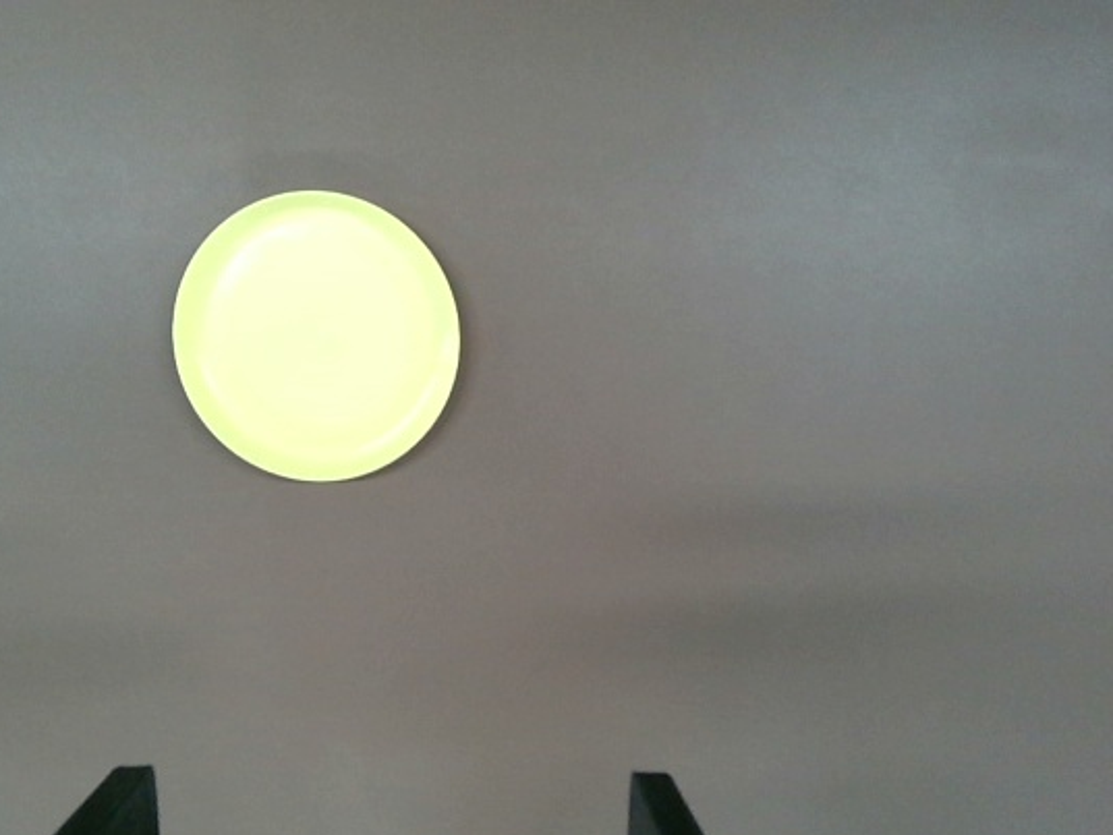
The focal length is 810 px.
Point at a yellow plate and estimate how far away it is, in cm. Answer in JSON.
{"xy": [318, 336], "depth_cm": 53.2}
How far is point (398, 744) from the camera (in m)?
0.60
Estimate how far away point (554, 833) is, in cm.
62.0
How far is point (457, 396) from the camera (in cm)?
54.7
